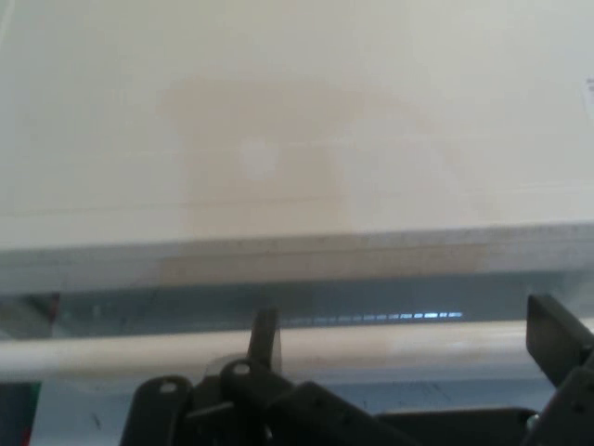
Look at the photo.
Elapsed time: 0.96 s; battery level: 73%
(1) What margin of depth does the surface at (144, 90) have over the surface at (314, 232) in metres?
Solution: approx. 0.044m
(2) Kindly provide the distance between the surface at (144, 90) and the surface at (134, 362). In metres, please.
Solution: approx. 0.145m
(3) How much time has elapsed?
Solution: The elapsed time is 0.96 s.
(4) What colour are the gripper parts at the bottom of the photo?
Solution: The gripper parts are black.
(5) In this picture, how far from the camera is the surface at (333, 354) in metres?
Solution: approx. 0.265m
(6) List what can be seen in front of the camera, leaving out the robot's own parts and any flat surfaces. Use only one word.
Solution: Bar
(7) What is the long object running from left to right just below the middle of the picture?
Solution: a pale horizontal bar
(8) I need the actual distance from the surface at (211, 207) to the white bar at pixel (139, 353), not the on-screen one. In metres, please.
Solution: approx. 0.078m
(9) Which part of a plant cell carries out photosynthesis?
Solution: the chloroplast
